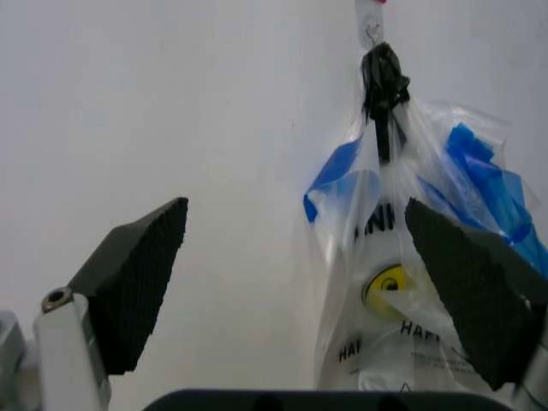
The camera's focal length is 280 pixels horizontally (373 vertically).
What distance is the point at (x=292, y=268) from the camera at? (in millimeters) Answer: From the viewpoint of this photo, the point at (x=292, y=268) is 385 mm away.
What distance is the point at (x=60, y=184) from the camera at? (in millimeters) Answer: From the viewpoint of this photo, the point at (x=60, y=184) is 318 mm away.
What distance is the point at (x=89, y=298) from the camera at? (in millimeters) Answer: From the viewpoint of this photo, the point at (x=89, y=298) is 71 mm away.
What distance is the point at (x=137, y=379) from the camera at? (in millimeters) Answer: From the viewpoint of this photo, the point at (x=137, y=379) is 348 mm away.
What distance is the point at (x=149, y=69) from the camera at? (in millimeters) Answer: From the viewpoint of this photo, the point at (x=149, y=69) is 332 mm away.
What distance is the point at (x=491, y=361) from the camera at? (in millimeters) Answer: From the viewpoint of this photo, the point at (x=491, y=361) is 79 mm away.
